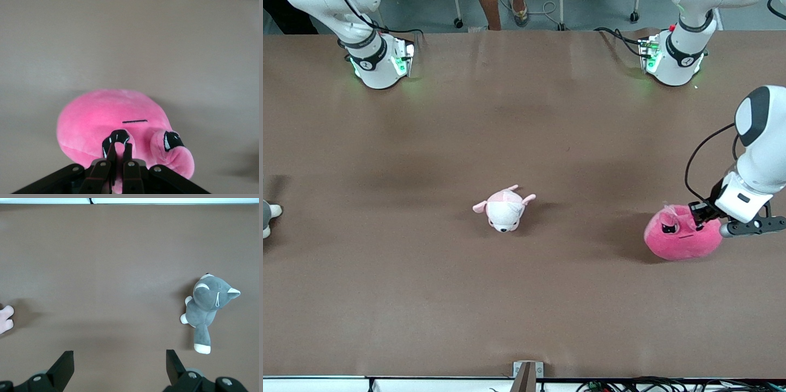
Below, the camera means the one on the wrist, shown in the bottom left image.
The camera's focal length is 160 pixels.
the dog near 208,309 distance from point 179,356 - 24.1 cm
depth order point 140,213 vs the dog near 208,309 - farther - Point 140,213
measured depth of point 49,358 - 62.7 cm
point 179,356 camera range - 63.0 cm
